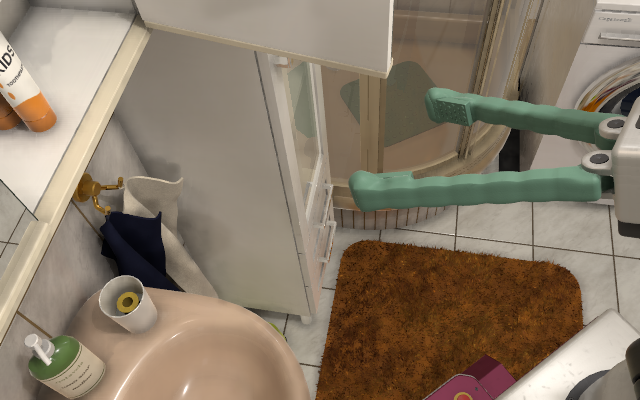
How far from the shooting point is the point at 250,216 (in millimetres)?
1308

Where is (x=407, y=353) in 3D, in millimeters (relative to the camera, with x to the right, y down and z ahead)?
(269, 471, 1787)

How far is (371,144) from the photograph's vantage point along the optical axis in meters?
1.566

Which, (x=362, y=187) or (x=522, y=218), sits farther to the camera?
(x=522, y=218)

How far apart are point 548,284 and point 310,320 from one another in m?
0.778

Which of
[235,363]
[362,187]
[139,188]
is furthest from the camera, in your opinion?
[139,188]

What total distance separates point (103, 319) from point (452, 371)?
111.5 cm

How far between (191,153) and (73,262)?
0.297 meters

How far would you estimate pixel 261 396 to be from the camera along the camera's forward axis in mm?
997

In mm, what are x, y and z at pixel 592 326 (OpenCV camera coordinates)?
(342, 159, 731)

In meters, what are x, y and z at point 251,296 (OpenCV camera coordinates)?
(-0.202, 0.285, 1.718)

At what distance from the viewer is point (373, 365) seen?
5.830 feet

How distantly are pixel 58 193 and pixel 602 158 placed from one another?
541 millimetres

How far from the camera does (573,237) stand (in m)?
1.979

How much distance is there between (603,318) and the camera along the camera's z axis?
735 millimetres

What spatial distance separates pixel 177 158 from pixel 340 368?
3.041 feet

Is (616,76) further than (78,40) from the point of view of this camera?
Yes

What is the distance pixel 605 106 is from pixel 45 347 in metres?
1.471

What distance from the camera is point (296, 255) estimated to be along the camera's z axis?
4.698ft

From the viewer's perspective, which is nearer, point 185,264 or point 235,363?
point 235,363

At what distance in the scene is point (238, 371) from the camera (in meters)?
1.021

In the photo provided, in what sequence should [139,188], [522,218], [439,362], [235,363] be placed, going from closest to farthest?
[235,363] < [139,188] < [439,362] < [522,218]

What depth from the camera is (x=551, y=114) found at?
1.189ft
